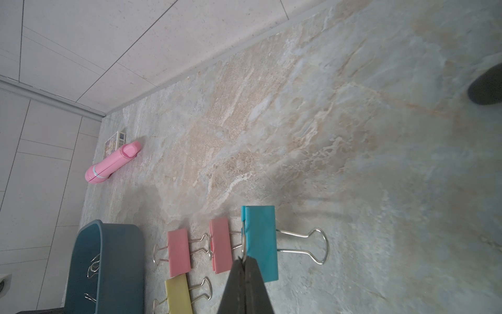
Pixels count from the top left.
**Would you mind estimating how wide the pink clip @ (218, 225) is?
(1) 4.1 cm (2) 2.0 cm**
2

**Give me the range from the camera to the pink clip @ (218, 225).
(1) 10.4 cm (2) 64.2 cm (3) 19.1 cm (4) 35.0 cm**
3

